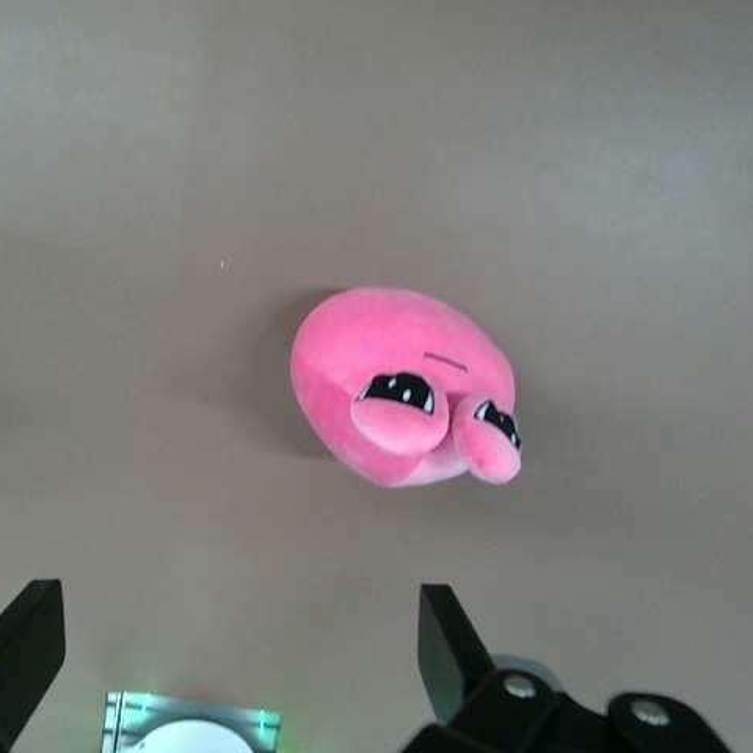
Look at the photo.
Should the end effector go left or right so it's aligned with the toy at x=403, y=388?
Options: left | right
right
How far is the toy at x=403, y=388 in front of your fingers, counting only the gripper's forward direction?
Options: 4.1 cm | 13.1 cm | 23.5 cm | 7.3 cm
23.5 cm
